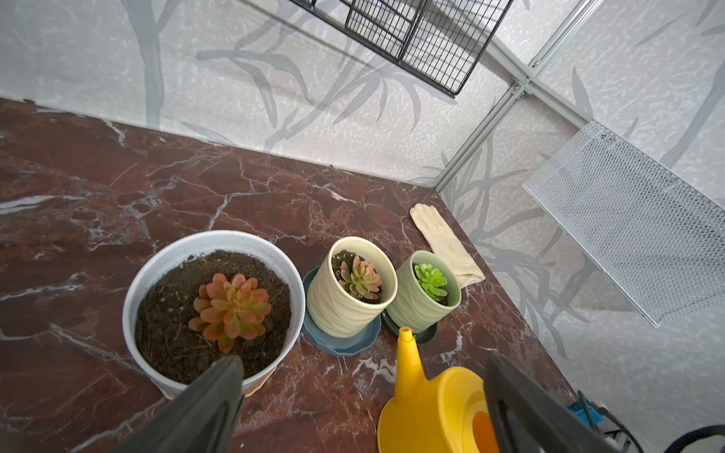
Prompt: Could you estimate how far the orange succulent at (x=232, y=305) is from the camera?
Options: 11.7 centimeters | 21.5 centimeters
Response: 21.5 centimeters

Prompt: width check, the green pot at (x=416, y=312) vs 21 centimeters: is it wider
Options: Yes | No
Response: No

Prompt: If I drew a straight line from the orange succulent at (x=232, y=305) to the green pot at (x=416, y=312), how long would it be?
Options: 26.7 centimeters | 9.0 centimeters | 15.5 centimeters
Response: 26.7 centimeters

